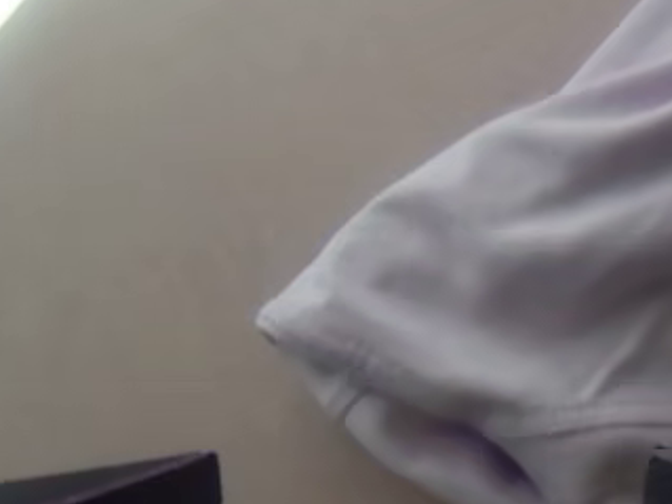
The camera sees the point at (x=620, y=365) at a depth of 16 centimeters.
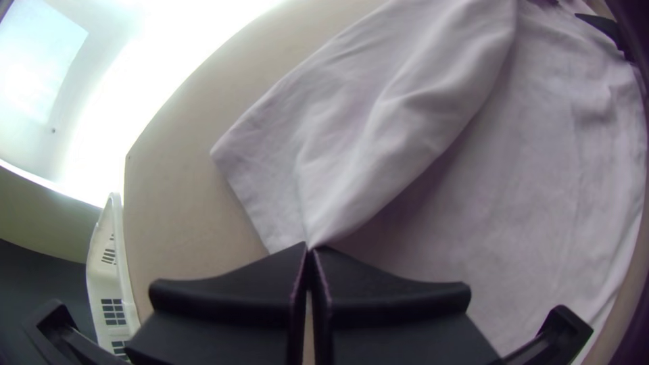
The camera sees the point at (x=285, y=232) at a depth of 15 centimeters.
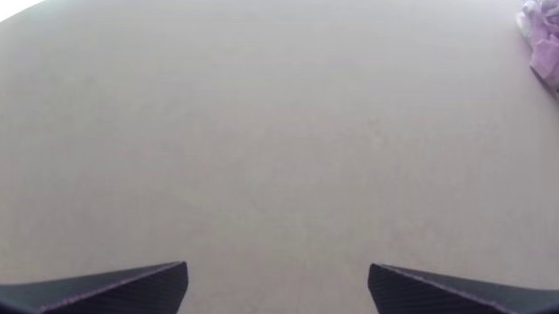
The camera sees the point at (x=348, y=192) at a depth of 25 centimeters.
